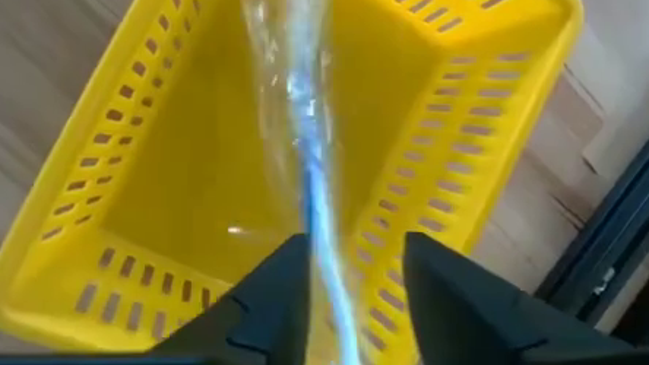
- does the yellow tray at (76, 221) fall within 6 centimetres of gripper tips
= No.
